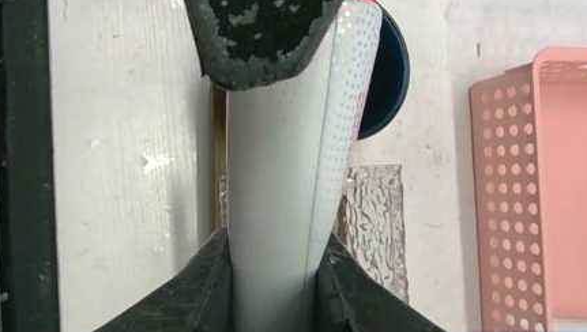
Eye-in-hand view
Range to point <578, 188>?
55.0 centimeters

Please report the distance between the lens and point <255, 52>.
7.8 centimeters

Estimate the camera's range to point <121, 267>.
39.3 centimeters

